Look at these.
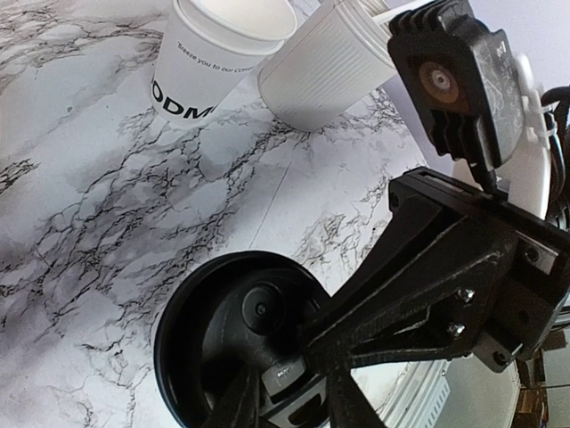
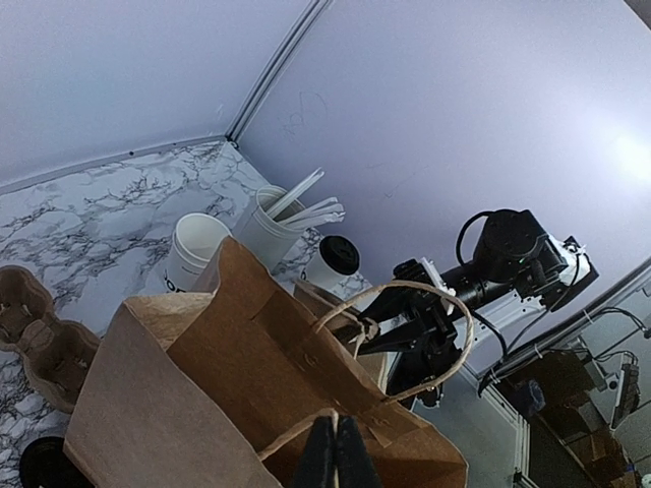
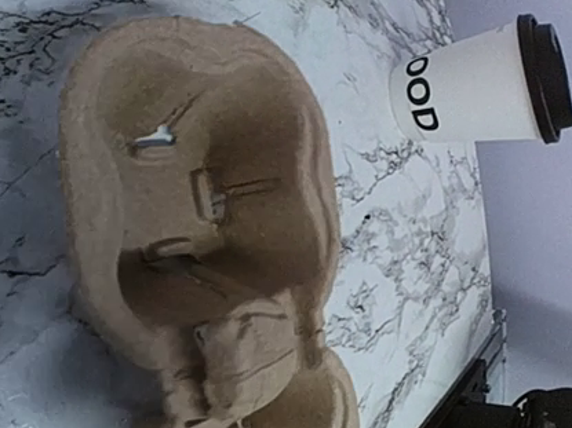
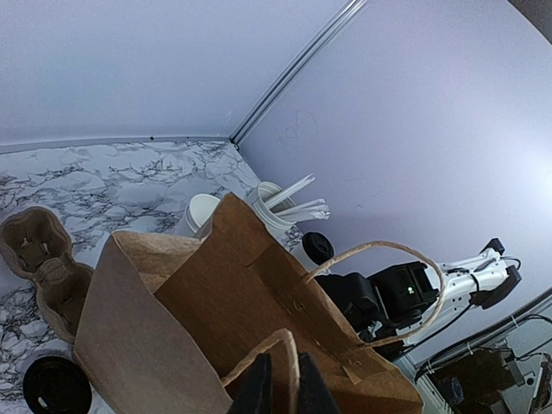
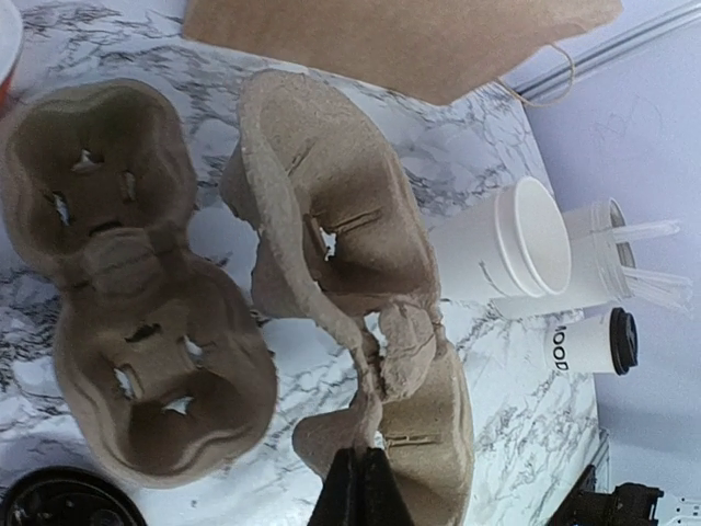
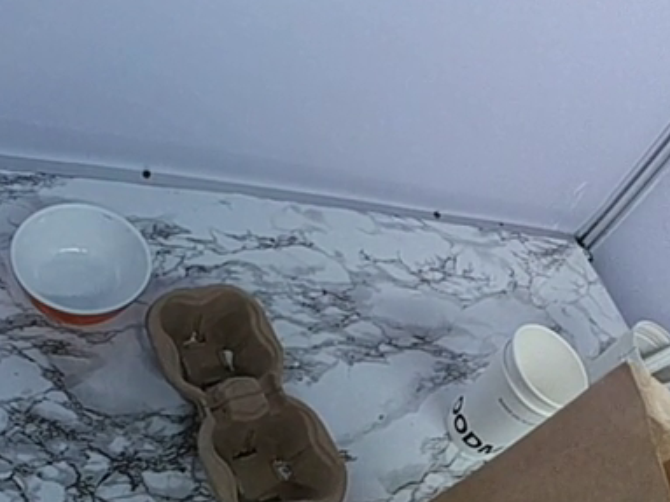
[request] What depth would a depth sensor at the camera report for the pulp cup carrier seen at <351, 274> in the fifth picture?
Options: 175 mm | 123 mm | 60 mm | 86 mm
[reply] 175 mm
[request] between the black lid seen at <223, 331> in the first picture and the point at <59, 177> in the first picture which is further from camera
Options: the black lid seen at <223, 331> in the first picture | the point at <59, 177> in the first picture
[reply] the point at <59, 177> in the first picture
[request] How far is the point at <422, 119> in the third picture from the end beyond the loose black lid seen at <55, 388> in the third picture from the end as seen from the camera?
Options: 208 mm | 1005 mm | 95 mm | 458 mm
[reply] 458 mm
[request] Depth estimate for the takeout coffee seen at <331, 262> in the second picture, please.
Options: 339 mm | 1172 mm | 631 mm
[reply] 631 mm
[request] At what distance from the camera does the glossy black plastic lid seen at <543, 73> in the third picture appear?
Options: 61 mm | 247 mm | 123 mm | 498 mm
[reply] 247 mm
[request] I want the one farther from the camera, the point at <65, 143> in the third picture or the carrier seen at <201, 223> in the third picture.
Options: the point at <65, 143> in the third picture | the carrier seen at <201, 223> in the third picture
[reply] the carrier seen at <201, 223> in the third picture
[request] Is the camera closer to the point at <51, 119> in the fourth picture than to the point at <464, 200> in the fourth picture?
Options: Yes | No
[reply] Yes
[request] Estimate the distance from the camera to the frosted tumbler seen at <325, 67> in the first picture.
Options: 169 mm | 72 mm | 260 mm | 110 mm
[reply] 260 mm
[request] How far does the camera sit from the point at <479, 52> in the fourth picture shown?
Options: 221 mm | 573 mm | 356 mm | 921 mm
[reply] 573 mm
